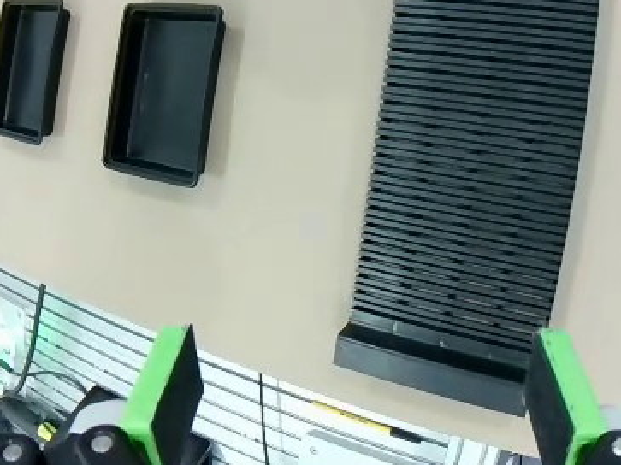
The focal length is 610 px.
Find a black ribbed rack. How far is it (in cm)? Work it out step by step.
Position in the image: (484, 96)
Edges: (382, 105), (582, 133)
Span in pixels = √((582 - 382)² + (133 - 105)²) = 202 px
Actual span ≈ 17.6 cm
Distance = focal length × actual span / span in pixels = 610 × 17.6 / 202 = 53.1 cm
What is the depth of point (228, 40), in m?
0.631
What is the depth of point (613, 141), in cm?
48.2
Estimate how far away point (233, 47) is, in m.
0.629
